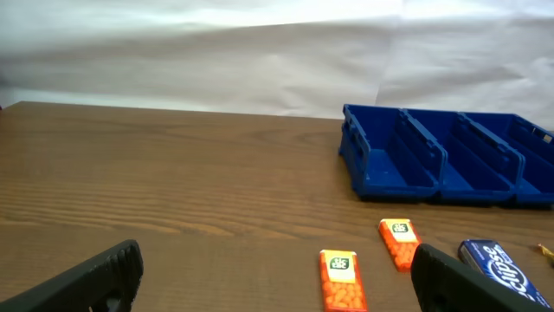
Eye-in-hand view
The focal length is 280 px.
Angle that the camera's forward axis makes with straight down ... 59 degrees
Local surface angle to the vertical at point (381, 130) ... 1 degree
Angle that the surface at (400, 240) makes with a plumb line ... 84 degrees
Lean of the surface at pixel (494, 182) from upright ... 5 degrees
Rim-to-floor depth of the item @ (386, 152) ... 8.3 centimetres
